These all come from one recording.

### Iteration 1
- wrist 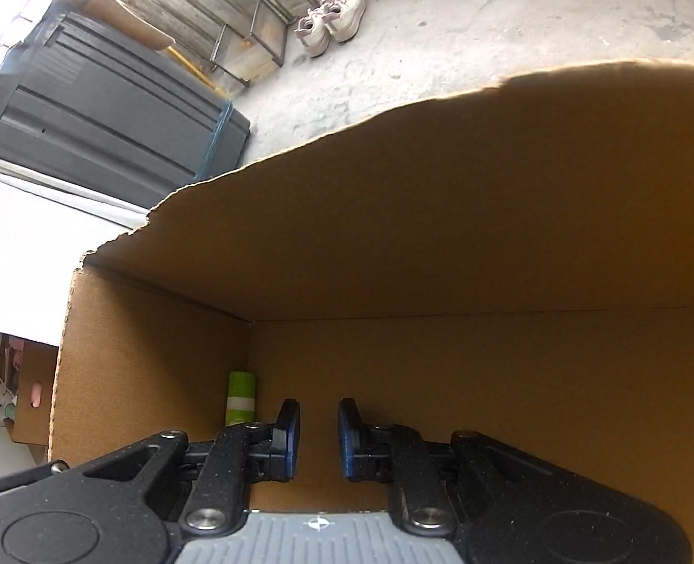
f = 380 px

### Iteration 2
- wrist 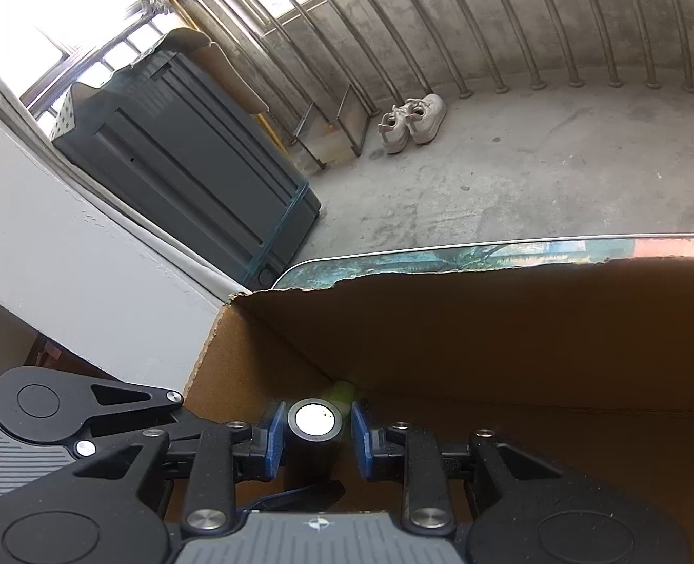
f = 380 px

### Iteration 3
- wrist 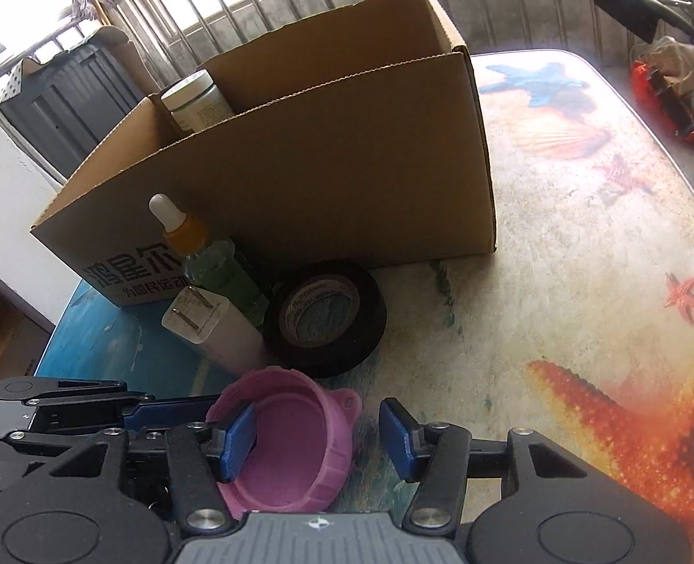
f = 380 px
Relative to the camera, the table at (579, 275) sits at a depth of 179 mm.
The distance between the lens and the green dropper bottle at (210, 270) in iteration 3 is 194 mm.
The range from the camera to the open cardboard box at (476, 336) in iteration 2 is 147 mm.
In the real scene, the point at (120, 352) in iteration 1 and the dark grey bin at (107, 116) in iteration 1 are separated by 882 mm, point to point.
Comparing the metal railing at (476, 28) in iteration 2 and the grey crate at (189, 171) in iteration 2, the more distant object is the metal railing.
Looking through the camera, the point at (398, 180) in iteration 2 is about 1207 mm away.
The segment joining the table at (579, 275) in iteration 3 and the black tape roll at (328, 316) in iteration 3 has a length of 143 mm.
